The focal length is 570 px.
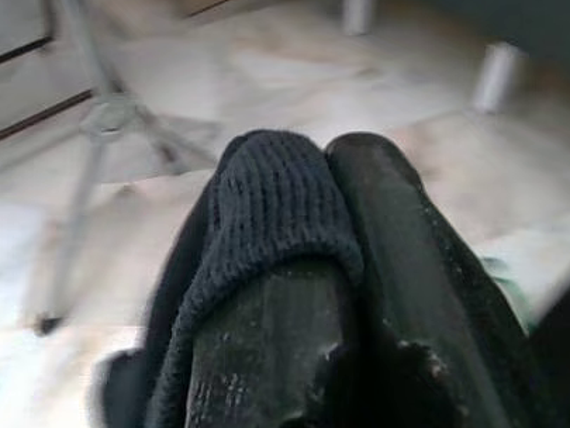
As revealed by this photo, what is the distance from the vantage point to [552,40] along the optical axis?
2.899 ft

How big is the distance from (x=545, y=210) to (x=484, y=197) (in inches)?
3.68

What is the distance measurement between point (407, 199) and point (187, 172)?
1018mm

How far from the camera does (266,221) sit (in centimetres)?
6.5

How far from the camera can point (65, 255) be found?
0.820 meters

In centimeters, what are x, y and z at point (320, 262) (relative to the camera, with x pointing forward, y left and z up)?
(6.3, -0.4, -0.5)

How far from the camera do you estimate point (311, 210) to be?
2.65 inches

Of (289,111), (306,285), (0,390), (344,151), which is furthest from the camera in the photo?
(289,111)

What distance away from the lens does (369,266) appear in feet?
0.213

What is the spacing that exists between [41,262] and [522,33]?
0.864 metres

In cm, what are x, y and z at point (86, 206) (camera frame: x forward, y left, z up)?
(79.9, 28.4, 1.1)

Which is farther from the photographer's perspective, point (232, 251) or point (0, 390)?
point (0, 390)

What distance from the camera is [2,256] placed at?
0.952 meters

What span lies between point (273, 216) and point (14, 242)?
1.022m

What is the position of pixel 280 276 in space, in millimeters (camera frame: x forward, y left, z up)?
(62, 0, -7)

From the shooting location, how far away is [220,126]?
1.151 m

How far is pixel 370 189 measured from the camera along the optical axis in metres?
0.074

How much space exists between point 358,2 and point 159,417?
1.314 m

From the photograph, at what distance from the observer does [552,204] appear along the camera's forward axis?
979 mm

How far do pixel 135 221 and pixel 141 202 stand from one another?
0.047m

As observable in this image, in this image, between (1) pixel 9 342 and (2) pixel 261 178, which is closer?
(2) pixel 261 178

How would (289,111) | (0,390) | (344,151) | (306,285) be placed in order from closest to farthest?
(306,285)
(344,151)
(0,390)
(289,111)

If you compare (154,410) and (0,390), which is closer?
(154,410)
